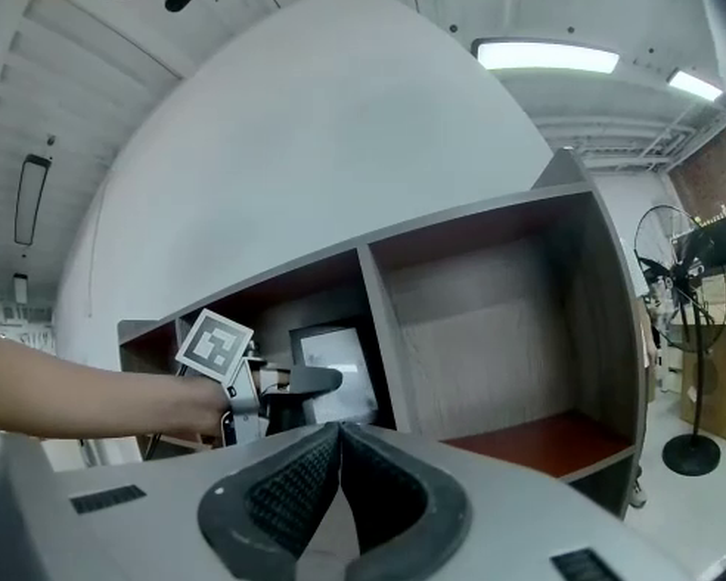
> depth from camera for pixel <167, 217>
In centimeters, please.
Approximately 54.5 centimeters.
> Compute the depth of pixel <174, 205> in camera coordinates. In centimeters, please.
Approximately 54.0 centimeters.
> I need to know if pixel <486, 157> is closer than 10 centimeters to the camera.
Nope.
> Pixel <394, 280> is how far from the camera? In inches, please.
Approximately 13.3 inches.
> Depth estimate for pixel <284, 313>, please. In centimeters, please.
Approximately 37.8 centimeters.
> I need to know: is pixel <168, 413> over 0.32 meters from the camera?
Nope.
